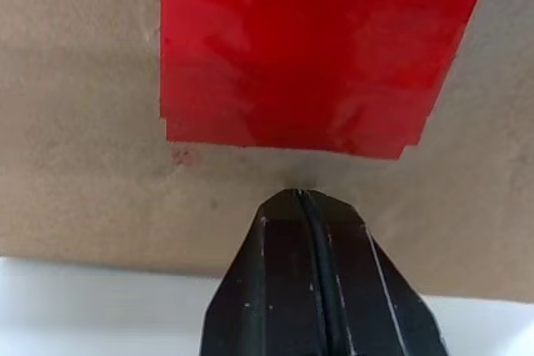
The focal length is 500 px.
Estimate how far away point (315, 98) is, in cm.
7.6
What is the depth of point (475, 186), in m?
0.090
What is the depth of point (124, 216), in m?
0.098
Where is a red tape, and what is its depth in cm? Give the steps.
Position in the image: (324, 13)
Edges: (161, 2), (465, 28)
Apparent size = sqrt((465 - 161)^2 + (28 - 2)^2) = 305 px
Real size ≈ 4.3 cm
Depth = focal length * real size / apparent size = 500 * 4.3 / 305 = 7.0 cm
